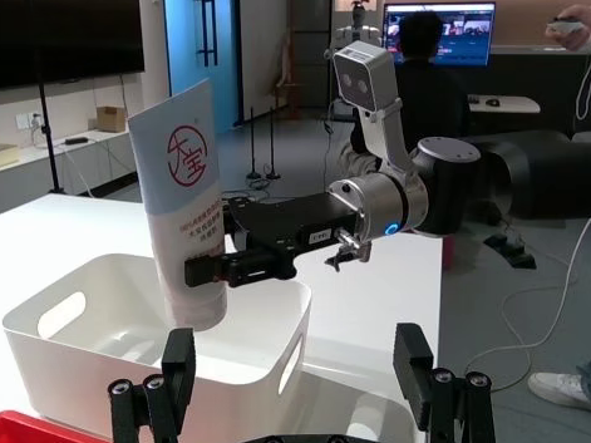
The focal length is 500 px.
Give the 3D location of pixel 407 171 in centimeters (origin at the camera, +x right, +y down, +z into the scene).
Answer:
(9.8, -4.4, 43.8)

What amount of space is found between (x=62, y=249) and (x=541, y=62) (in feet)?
11.87

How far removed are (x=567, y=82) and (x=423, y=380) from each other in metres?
3.99

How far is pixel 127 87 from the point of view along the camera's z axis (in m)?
3.59

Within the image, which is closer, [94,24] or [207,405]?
[207,405]

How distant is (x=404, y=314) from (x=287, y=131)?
15.070 ft

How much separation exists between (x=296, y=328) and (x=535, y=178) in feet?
0.84

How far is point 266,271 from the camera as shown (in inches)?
14.35

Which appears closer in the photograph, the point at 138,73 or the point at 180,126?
the point at 180,126

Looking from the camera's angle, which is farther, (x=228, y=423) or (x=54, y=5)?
(x=54, y=5)

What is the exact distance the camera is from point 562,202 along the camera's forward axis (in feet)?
1.45

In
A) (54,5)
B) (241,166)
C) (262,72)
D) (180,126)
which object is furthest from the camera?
(262,72)

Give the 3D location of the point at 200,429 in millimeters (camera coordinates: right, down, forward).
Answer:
(-85, 184, 432)

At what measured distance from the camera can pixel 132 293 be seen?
0.67 metres

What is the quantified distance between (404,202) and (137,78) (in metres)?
3.65

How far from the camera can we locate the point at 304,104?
602.7 centimetres

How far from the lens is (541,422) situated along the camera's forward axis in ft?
4.79

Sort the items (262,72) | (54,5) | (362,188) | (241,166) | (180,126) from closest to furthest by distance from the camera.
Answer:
1. (180,126)
2. (362,188)
3. (54,5)
4. (241,166)
5. (262,72)

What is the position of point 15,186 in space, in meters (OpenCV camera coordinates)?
(-1.457, -0.183, 2.491)

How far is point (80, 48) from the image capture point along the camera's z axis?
9.860ft

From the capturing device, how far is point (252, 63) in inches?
205.99

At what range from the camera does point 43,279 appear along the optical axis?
31.48 inches

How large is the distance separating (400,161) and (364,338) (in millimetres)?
308
